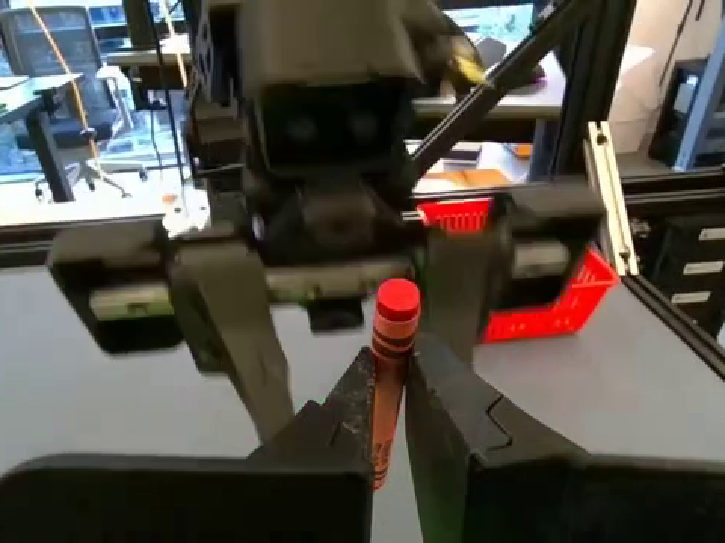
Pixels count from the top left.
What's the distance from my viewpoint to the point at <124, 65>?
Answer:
85.0 cm
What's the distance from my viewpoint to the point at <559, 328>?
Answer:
38.4 cm
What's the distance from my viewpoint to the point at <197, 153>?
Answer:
45.7 cm
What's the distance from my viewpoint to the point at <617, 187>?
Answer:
48.0 cm
